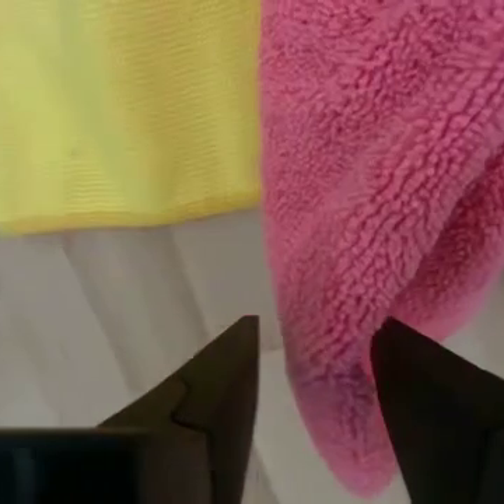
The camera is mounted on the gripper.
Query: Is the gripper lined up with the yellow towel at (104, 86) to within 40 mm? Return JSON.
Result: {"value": false}
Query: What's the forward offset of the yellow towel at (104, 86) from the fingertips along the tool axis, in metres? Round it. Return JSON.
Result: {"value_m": 0.06}
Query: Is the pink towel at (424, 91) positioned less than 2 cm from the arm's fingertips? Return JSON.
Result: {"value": false}
